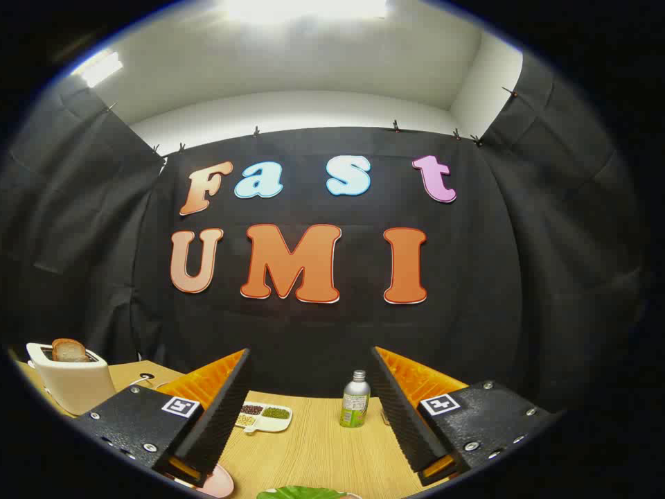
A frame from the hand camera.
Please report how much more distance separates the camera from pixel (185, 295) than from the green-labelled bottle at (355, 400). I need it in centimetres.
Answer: 44 centimetres.
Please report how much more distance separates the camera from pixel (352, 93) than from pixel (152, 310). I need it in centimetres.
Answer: 79 centimetres.
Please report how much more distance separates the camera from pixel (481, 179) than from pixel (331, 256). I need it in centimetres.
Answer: 15 centimetres.
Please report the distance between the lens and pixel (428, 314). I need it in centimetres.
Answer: 73 centimetres.
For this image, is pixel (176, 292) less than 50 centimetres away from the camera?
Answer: No.
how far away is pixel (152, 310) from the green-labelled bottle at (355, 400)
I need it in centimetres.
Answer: 100 centimetres.
